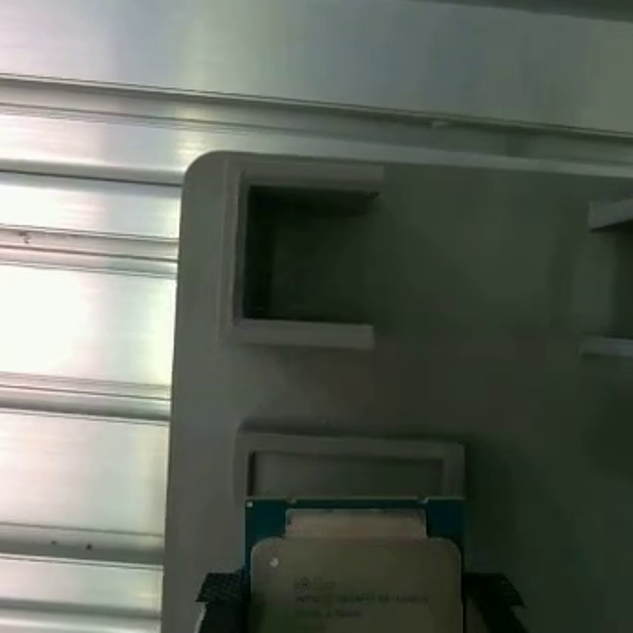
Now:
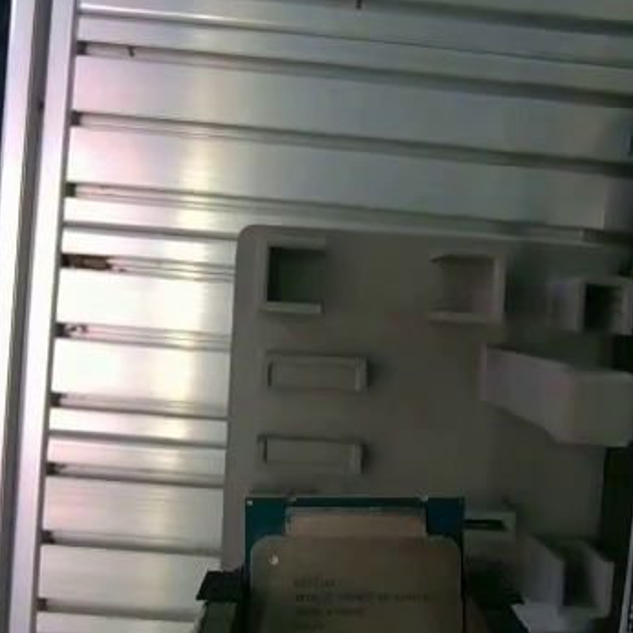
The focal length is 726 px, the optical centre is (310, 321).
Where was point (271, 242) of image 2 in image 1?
[254, 179]
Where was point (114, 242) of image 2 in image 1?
out of view
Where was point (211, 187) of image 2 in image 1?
[132, 77]
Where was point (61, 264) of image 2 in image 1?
out of view
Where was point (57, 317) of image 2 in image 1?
out of view
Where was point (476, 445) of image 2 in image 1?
out of view
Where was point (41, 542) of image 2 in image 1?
out of view
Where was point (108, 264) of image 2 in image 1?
out of view
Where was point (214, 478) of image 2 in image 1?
out of view
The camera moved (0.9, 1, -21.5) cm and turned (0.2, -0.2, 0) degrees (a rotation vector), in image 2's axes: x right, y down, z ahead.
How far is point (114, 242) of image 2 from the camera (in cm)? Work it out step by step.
Match in image 1: out of view, so can't triangulate
Estimated depth ≈ 40.8 cm
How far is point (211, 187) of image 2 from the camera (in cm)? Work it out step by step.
Match in image 1: (132, 77)
Lens distortion: small
With the camera's turn undone = (132, 77) rotated by (-0.2, 0.2, 0) degrees = (135, 80)
Parallax in y = 80 - 187 = -107 px
Pixels from centre = 80 - 321 = -241 px
Depth = (focal length · move down - pixels from centre · move ahead) / parallax = (726 · 1 - (-241) · (-21.5)) / (-107) = (726 - 5181.5) / (-107) = -4455.5 / (-107) = 41.6 cm
